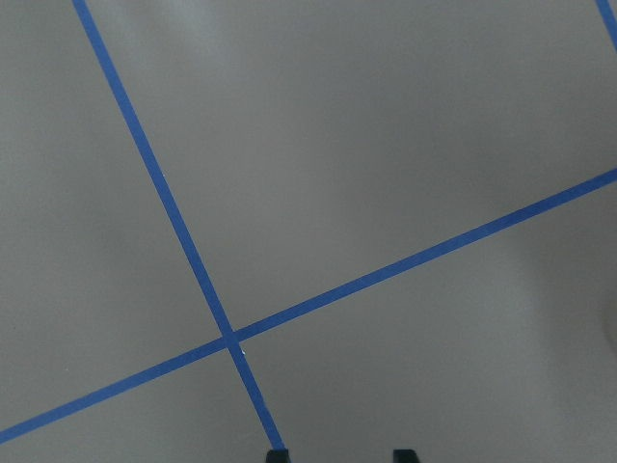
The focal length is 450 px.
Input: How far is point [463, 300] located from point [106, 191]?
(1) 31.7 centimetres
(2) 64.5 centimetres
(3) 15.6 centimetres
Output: (1) 31.7 centimetres
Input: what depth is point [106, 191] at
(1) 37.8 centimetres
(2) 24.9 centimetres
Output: (1) 37.8 centimetres
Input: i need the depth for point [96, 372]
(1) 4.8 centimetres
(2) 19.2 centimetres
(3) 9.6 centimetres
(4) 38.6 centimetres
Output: (4) 38.6 centimetres
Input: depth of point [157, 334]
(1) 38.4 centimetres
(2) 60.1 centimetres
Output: (1) 38.4 centimetres
